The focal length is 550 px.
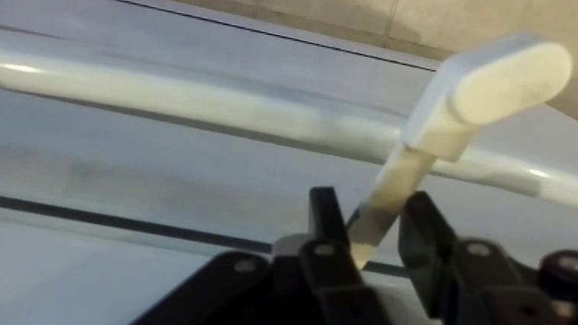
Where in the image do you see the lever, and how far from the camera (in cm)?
[487,91], 12.8 cm

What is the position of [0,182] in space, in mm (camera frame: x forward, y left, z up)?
(199, 106, -7)

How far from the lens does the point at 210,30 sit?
0.60m

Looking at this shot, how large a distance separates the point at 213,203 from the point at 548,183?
0.13m

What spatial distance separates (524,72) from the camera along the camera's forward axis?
126mm

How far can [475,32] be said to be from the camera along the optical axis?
3.179 feet

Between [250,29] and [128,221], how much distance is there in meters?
0.50

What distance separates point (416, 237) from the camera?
153 millimetres

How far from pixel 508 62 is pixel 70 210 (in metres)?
0.15

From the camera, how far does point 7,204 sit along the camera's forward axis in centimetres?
18.5

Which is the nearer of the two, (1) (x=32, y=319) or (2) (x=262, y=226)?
(1) (x=32, y=319)

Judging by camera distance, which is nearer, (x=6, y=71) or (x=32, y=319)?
(x=32, y=319)

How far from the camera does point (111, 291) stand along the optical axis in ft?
0.48

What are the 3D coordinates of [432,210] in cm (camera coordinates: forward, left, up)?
(15.2, -3.9, -1.3)

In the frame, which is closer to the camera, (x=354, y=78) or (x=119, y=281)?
(x=119, y=281)

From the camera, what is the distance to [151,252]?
164 millimetres

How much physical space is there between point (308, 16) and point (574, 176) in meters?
0.78

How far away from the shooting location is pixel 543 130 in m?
0.51
